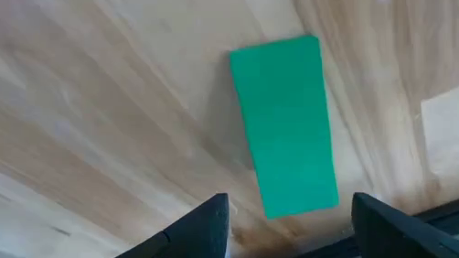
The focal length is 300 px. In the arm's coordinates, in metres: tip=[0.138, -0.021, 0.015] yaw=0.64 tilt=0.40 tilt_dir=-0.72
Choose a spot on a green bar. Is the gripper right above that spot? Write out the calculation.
Green bar: at (285, 126)
Spot straight below the gripper: (289, 182)
Error right in the picture ~ -0.001 m
Error up in the picture ~ 0.023 m
Picture right, in the arm's axes = (cos(yaw), sin(yaw)) = (cos(0.64), sin(0.64)) = (0.802, 0.597)
Picture up, in the arm's axes = (-sin(yaw), cos(yaw)) = (-0.597, 0.802)
Move = error right * picture right + error up * picture up = -0.001 * (0.802, 0.597) + 0.023 * (-0.597, 0.802) = (-0.015, 0.018) m
New position = tip + move = (0.138, -0.021) + (-0.015, 0.018) = (0.123, -0.003) m
Distance to move = sqrt((-0.015)**2 + 0.018**2) = 0.023 m
Lined up (within 0.02 m)? 0.023 >= 0.02, so no
